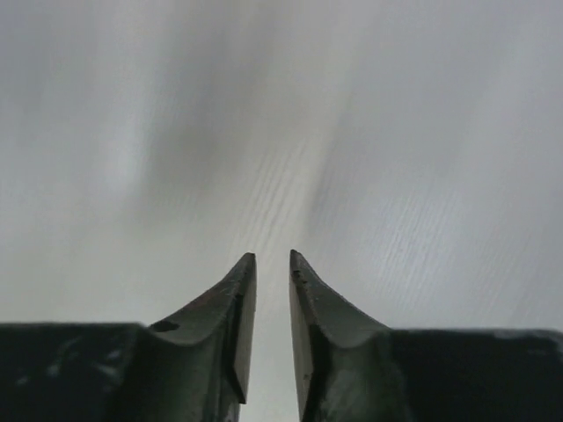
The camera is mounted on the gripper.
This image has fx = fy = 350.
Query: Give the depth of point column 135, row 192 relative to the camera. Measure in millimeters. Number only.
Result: 267
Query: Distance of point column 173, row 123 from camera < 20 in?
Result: yes
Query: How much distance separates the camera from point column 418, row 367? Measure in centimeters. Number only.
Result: 3.5
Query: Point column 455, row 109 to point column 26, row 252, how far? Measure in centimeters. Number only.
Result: 35.3
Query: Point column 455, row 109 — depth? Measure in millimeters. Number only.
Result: 227
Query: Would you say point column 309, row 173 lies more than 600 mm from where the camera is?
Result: no
